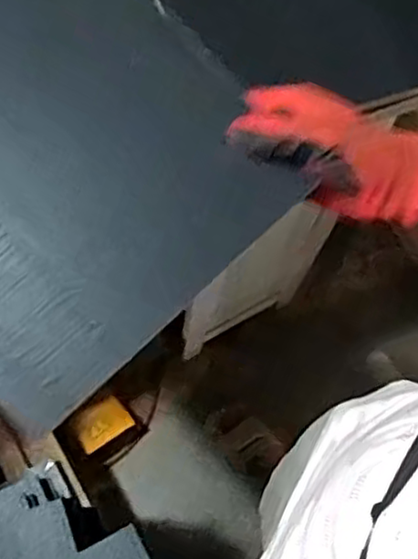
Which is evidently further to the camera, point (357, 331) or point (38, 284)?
point (357, 331)

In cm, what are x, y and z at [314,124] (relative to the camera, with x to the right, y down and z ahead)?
(7.1, -10.3, 48.5)

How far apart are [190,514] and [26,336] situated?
0.994m

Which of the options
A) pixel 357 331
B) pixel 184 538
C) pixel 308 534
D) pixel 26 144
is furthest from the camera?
pixel 357 331

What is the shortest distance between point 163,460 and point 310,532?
37.53 inches

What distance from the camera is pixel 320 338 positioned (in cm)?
151.3

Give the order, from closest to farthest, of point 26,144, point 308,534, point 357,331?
point 308,534 < point 26,144 < point 357,331

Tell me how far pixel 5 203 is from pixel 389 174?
10.23 inches

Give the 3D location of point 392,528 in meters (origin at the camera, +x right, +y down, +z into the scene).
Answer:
(0.096, 0.130, 0.347)

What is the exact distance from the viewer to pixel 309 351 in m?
1.524

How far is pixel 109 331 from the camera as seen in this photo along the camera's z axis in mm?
464

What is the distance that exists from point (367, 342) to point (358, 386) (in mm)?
103

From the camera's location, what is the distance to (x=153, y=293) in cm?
47.2

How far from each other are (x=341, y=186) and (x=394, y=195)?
0.036 m

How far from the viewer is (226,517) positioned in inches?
53.60

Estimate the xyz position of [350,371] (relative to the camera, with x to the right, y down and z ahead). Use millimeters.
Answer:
(314, 210, 1527)

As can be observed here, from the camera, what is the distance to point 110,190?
0.488 m

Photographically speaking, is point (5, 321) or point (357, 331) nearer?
point (5, 321)

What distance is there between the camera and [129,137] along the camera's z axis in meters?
0.501

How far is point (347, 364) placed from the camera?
1.525 metres

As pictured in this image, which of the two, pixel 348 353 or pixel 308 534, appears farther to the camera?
pixel 348 353

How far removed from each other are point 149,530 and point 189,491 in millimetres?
113

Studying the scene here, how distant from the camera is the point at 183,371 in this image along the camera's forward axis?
4.884 ft
